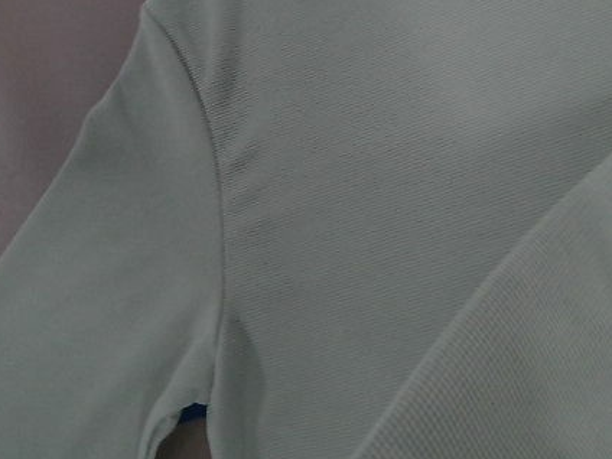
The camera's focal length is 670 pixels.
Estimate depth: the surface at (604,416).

About 9.0 inches.

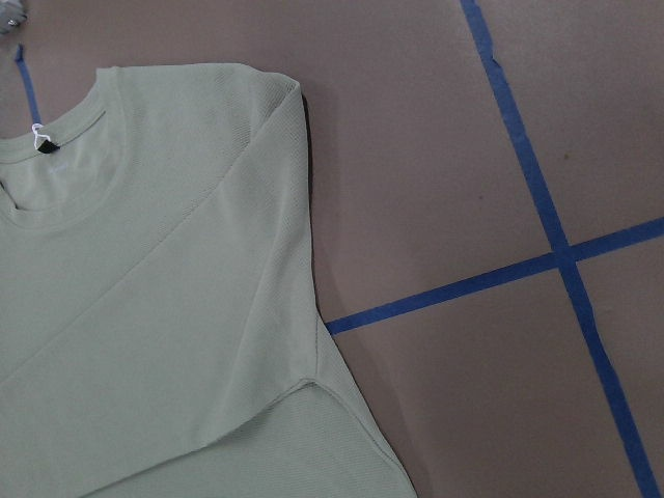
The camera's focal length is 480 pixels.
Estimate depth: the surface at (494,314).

About 12.1 inches.

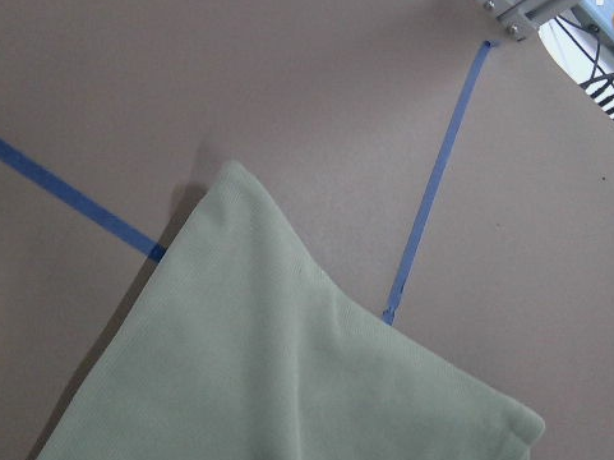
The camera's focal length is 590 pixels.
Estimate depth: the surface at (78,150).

About 13.2 inches.

